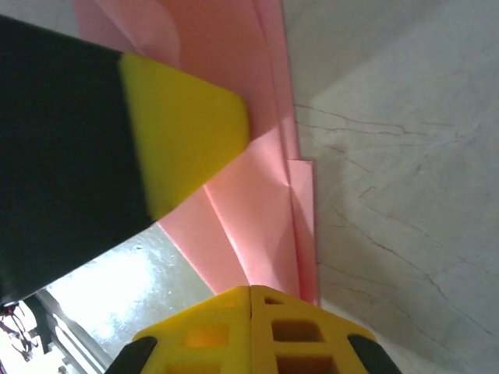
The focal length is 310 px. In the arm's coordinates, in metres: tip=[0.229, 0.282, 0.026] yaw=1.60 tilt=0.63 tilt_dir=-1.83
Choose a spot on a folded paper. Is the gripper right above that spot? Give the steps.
Folded paper: pixel (257, 203)
Where the gripper would land: (274, 281)
Offset right in the image ≈ -0.006 m
Offset up in the image ≈ 0.027 m
Image right, in the arm's axes = (cos(yaw), sin(yaw)) = (cos(1.60), sin(1.60)) = (-0.029, 1.000)
Image up, in the arm's axes = (-sin(yaw), cos(yaw)) = (-1.000, -0.029)
Move = offset right × image right + offset up × image up = -0.006 × (-0.029, 1.000) + 0.027 × (-1.000, -0.029) = (-0.027, -0.007) m
New position = tip + move = (0.229, 0.282) + (-0.027, -0.007) = (0.202, 0.275) m
Distance to move = √((-0.027)² + (-0.007)²) = 0.028 m
Lined up (within 0.02 m)? 0.028 ≥ 0.02, so no
